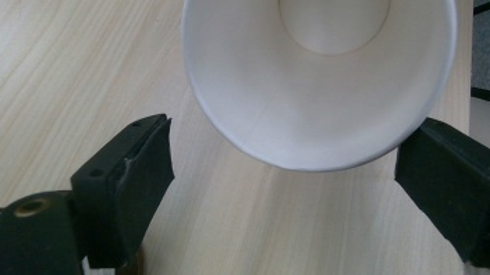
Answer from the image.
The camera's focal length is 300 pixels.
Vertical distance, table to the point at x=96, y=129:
0.0 centimeters
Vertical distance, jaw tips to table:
11.9 centimeters
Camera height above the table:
22.8 centimeters
